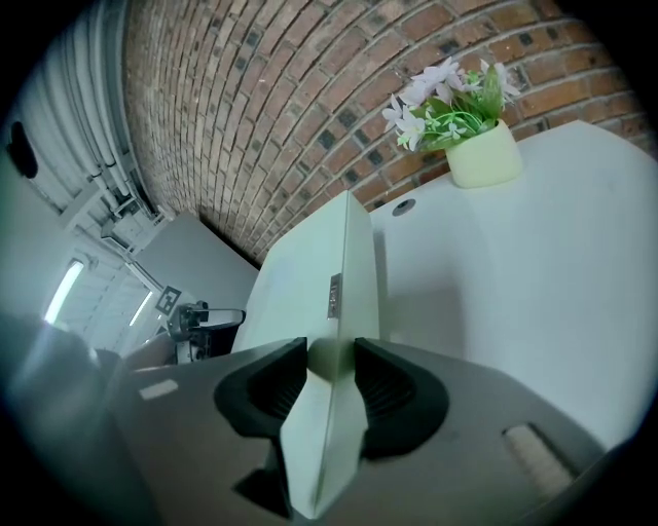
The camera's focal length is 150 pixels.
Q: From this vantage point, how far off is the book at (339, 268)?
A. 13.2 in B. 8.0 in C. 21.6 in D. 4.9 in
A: D
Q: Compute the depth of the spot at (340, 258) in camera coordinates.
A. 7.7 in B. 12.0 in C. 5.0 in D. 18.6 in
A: C
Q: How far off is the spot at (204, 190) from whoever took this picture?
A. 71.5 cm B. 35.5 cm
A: A
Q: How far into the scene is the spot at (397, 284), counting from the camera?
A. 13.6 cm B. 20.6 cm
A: B
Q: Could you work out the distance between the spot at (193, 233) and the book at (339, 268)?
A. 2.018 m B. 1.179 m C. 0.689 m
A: B
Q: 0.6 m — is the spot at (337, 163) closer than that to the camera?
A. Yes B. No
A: A
